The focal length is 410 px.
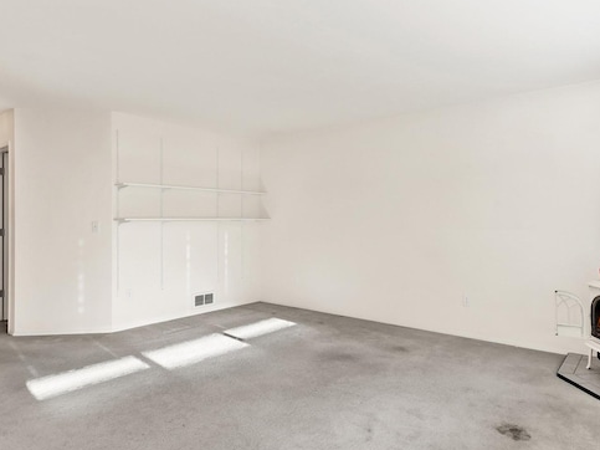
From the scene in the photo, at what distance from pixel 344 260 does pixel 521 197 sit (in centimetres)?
237

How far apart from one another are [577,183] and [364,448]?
10.3ft

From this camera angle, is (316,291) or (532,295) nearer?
(532,295)

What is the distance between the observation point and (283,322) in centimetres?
523

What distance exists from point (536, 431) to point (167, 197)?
15.8 feet

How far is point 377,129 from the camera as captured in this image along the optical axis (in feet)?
17.1

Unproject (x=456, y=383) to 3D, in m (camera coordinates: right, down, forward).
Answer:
(1.25, 1.26, 3.15)

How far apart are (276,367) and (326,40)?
2.69 m

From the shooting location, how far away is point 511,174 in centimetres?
410

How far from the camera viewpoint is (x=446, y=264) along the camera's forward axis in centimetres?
456

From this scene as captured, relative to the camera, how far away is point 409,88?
403cm

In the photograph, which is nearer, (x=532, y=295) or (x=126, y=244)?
(x=532, y=295)

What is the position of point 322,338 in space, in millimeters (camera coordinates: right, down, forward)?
(256, 1259, 4505)

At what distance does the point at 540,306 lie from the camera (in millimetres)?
3889

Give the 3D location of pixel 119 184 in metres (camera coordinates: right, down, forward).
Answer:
(-2.09, -0.47, 4.99)

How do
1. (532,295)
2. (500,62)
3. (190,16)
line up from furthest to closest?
(532,295)
(500,62)
(190,16)

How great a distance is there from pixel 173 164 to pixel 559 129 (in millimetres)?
4566

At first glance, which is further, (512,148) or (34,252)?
(34,252)

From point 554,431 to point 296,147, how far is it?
189 inches

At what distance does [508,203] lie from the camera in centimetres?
412

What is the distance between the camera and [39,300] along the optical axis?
486 centimetres

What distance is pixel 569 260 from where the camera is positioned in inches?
147

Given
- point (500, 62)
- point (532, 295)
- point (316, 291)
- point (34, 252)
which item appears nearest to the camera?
point (500, 62)
